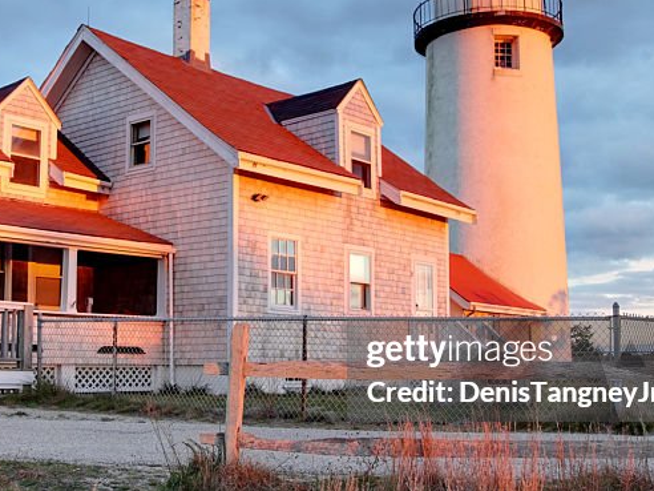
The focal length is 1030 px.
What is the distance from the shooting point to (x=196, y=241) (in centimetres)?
2056

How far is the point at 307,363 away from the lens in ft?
27.1

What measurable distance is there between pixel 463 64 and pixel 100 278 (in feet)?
40.0

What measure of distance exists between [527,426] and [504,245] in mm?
15431

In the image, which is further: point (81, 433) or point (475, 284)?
point (475, 284)

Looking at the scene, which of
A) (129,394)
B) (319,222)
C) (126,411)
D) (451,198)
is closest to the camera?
(126,411)

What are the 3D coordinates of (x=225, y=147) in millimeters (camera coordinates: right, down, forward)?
(-1944, -1880, 19596)

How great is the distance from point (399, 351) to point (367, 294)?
7156mm

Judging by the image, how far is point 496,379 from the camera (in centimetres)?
1326

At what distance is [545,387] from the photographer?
45.6 feet

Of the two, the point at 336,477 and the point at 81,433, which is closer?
the point at 336,477

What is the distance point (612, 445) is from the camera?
8.18 metres

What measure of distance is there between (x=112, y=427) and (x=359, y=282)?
1159cm

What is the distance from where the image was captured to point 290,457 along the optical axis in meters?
9.61

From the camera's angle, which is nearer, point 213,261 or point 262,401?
point 262,401

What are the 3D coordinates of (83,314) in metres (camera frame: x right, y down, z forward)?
(-4.50, 1.28, 18.76)

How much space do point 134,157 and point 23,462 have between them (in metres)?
14.4

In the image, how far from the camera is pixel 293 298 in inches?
846

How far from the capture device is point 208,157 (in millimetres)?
20309

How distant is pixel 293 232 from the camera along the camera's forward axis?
21.5 metres

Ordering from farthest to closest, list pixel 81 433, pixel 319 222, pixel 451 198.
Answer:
pixel 451 198, pixel 319 222, pixel 81 433

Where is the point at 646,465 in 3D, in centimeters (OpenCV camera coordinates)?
(229, 158, 782)

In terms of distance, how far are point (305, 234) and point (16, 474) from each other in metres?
14.4
